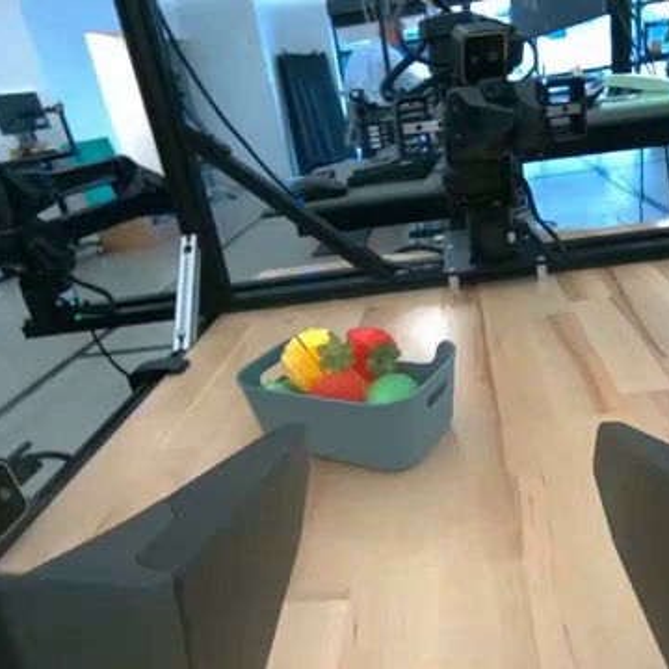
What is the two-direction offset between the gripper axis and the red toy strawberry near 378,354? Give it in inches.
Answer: 1.2 to the left, then 4.3 down
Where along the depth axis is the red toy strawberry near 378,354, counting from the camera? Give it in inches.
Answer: 17.2
